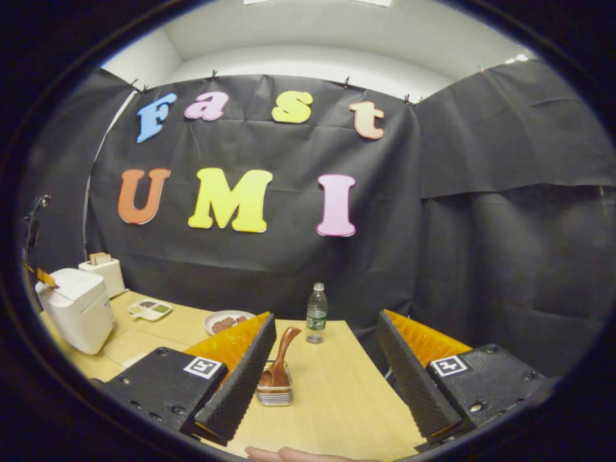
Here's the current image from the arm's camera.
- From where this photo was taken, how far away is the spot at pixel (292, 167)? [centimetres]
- Approximately 84.7 centimetres.
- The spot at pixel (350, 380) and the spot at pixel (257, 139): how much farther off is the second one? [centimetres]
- Approximately 47.9 centimetres.
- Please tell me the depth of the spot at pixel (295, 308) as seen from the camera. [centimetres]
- Approximately 82.5 centimetres.
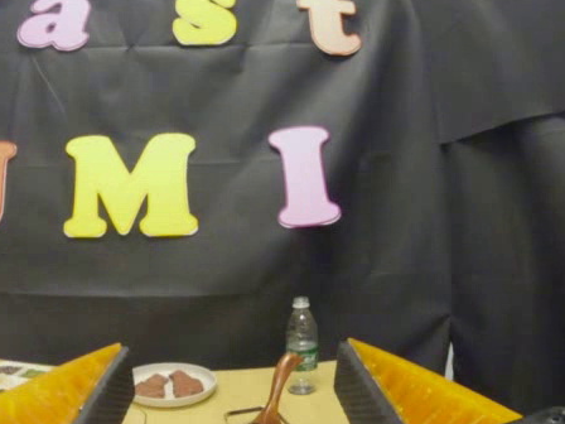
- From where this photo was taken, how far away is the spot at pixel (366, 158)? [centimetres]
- Approximately 110.5 centimetres.
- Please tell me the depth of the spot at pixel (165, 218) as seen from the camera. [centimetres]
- Approximately 97.4 centimetres.
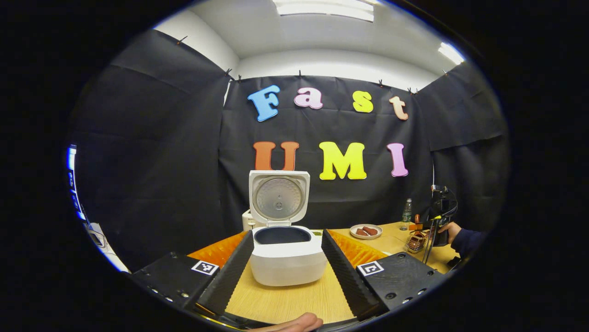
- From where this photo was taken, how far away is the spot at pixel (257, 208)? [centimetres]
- Approximately 51.8 centimetres.
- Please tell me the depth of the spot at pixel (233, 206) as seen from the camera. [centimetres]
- Approximately 93.5 centimetres.
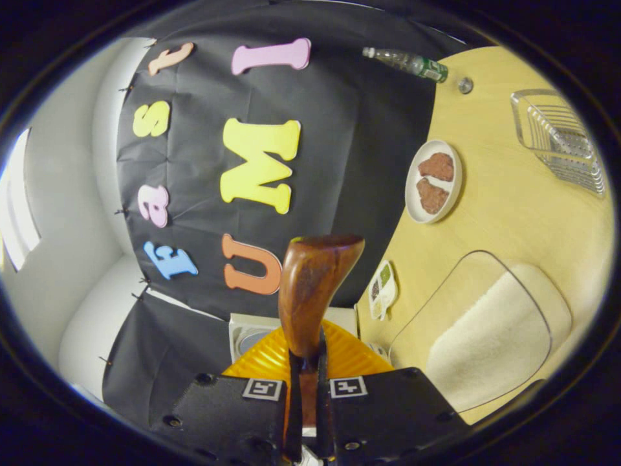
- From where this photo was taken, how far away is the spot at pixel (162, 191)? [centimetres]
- Approximately 73.1 centimetres.
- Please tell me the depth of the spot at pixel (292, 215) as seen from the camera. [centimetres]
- Approximately 71.4 centimetres.
